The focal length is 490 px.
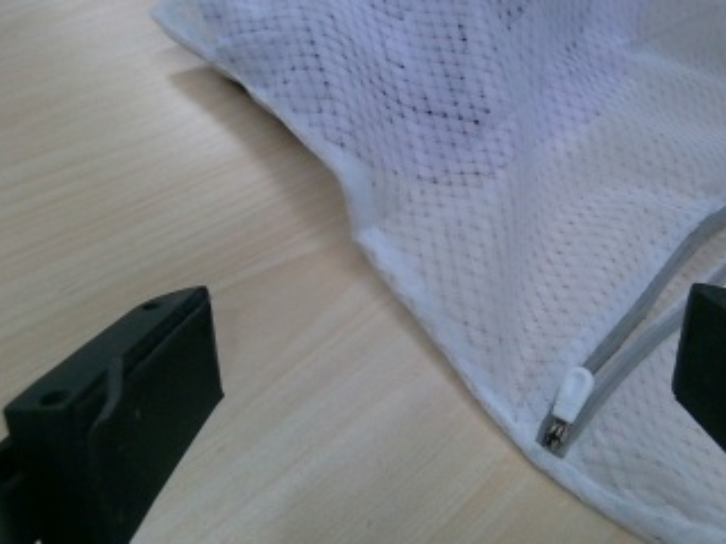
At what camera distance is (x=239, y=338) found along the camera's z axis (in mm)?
195

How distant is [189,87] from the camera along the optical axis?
0.271 metres

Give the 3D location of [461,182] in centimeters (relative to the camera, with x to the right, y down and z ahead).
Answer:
(4.5, -4.1, 22.2)

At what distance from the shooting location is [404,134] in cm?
22.7

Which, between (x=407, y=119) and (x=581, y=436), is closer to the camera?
(x=581, y=436)

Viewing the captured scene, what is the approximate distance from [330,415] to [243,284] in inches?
2.61

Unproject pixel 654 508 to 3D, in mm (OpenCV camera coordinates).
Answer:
(99, 80, 159)

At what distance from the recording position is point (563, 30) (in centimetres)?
25.0

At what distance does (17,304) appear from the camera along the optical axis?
200 millimetres

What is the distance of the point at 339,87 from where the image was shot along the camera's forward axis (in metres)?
0.215

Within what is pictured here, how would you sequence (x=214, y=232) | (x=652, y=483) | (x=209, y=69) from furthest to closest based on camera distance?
(x=209, y=69) > (x=214, y=232) > (x=652, y=483)

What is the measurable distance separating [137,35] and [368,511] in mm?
285

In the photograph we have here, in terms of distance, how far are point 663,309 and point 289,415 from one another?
16.0 cm

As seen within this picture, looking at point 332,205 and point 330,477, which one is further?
point 332,205

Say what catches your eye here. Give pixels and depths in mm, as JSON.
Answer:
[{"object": "grey zipper", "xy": [699, 243], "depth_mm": 220}]

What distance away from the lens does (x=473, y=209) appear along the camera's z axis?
0.709 feet

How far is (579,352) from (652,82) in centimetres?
16.7

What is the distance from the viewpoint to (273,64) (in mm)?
233
